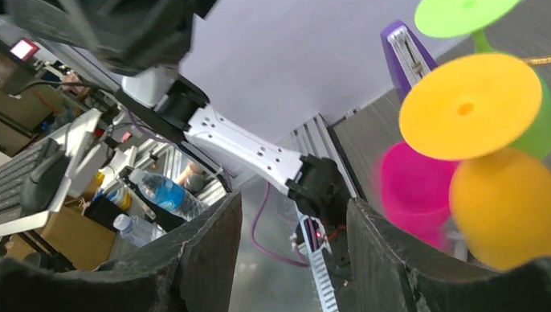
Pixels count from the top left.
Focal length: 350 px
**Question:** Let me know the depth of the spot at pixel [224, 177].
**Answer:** 91.3 cm

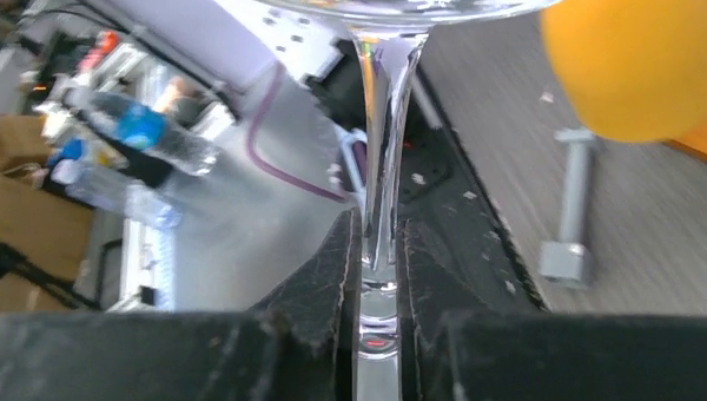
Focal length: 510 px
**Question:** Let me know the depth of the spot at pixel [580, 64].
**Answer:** 21.6 cm

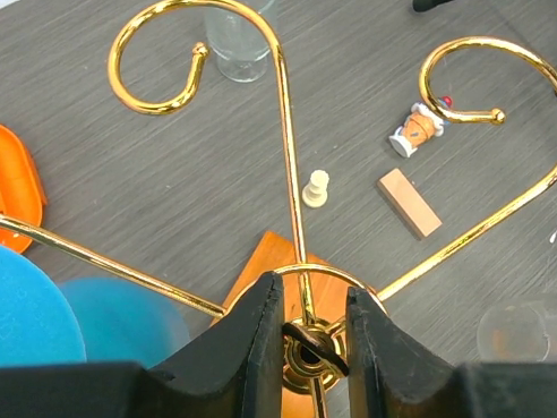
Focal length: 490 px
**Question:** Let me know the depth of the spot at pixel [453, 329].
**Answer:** 46.7 cm

